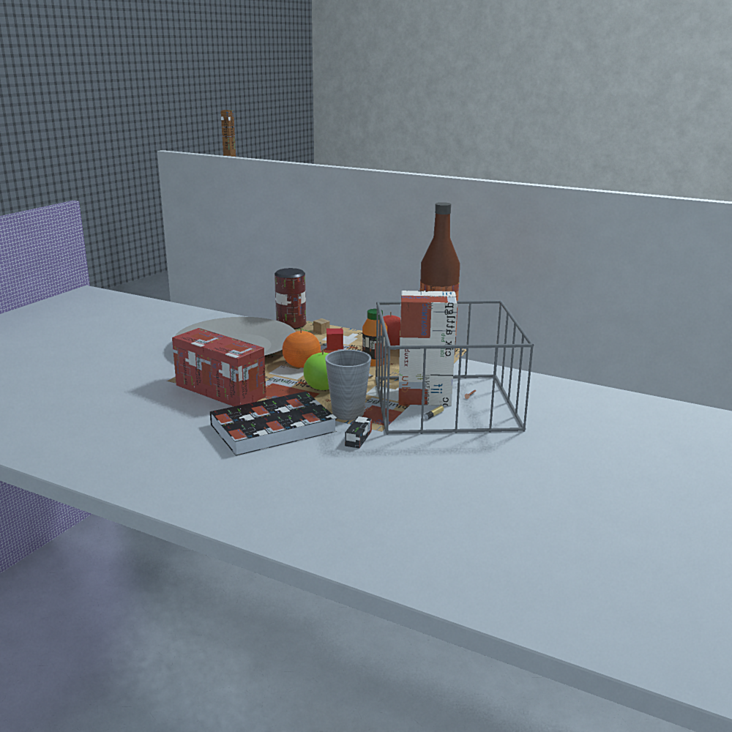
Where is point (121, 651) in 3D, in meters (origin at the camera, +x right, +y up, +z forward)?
(-0.524, -0.614, 1.710)

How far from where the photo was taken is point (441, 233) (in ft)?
4.944

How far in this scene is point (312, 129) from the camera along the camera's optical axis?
5273 mm

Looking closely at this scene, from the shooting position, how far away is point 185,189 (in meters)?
2.187

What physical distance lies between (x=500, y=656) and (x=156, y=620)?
1.163 m

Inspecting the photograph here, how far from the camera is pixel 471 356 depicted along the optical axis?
194.5cm

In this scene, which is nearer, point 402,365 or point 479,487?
point 479,487

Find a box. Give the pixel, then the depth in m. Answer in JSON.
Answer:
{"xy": [358, 432], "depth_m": 1.234}

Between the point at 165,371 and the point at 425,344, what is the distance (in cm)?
51.4

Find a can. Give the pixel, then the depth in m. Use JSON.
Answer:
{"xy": [290, 297], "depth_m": 1.701}

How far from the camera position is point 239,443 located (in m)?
1.209

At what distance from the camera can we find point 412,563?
0.969 metres

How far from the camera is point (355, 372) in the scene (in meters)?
1.286

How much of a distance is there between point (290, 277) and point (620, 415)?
731 millimetres

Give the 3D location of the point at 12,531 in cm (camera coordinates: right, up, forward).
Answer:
(-87.1, -40.6, 196.1)

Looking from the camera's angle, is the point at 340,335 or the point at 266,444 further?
the point at 340,335

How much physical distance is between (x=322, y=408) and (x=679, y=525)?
568mm

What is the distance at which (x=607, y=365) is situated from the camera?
179.2 centimetres

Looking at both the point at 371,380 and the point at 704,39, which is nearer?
the point at 371,380
